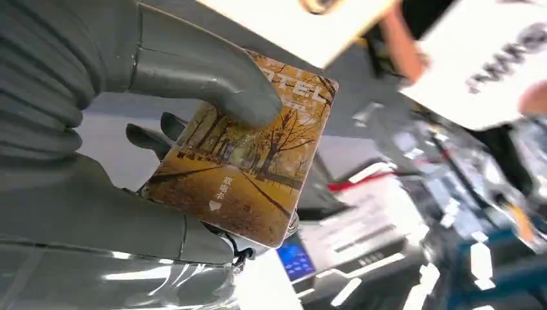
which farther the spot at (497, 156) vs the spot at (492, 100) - the spot at (497, 156)
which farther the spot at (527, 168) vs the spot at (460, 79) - the spot at (527, 168)
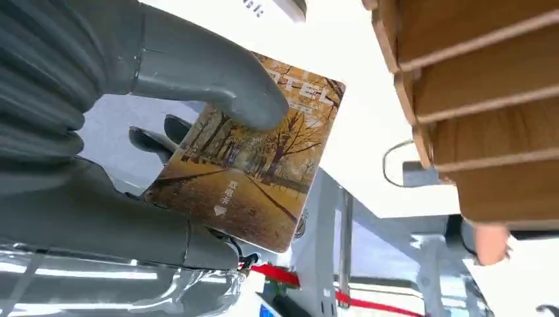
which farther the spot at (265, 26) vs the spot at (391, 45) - the spot at (265, 26)
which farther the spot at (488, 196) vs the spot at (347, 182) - the spot at (347, 182)
